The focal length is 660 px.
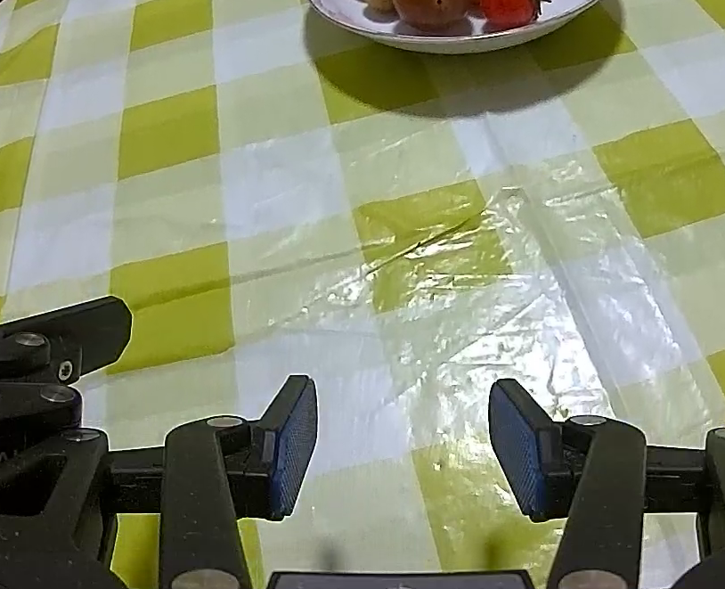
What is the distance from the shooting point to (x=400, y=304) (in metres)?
0.25

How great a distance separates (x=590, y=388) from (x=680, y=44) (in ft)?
0.66

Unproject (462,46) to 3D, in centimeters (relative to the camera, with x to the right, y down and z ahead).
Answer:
(4.6, -11.4, 28.8)

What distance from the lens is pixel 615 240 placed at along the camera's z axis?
0.807 feet

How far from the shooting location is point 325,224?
27.5cm

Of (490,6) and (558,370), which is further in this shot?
(490,6)

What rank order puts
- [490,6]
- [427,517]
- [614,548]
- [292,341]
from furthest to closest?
[490,6]
[292,341]
[427,517]
[614,548]

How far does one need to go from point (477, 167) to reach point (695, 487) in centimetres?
21.0

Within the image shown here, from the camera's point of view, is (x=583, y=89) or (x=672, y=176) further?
(x=583, y=89)

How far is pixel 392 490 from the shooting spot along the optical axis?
21.0 cm

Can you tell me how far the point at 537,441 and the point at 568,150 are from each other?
0.667 ft

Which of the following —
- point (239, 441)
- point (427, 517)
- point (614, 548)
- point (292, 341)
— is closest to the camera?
point (614, 548)

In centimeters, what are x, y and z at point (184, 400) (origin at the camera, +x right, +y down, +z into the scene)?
(-6.7, 4.0, 24.0)

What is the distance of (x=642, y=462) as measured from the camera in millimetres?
83

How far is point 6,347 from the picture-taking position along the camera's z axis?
12.7cm

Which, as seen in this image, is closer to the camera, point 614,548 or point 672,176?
point 614,548

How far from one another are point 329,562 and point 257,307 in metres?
0.10

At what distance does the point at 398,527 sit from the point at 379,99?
20.3 cm

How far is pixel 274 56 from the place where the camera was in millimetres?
345

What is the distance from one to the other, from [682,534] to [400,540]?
8.8 cm

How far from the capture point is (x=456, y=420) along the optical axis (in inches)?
8.66

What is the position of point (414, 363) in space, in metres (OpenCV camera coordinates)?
(0.018, 0.025, 0.235)

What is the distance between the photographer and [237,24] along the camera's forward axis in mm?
367
